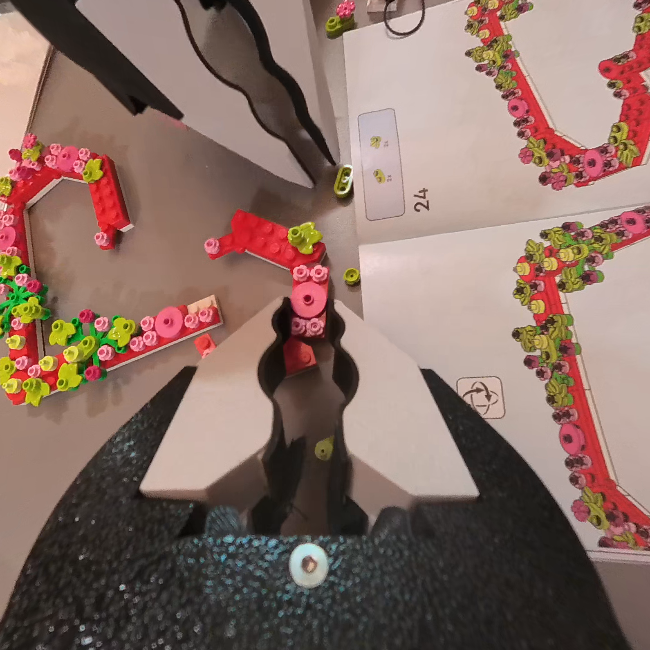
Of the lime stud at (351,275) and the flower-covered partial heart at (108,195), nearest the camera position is the lime stud.
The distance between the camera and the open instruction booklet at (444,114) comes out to sixteen centimetres.
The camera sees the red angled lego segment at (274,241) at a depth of sixteen centimetres.
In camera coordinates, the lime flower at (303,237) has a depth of fifteen centimetres.
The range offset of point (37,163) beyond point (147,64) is eight centimetres.
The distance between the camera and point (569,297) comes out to fourteen centimetres.
